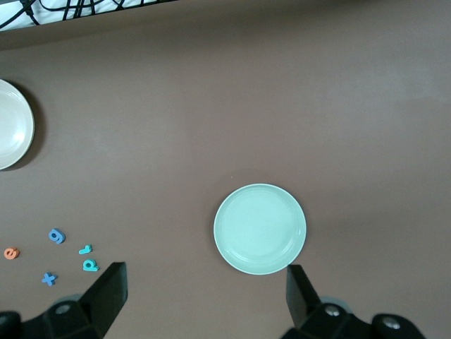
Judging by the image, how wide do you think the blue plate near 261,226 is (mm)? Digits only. 198
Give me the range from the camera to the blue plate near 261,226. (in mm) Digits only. 600
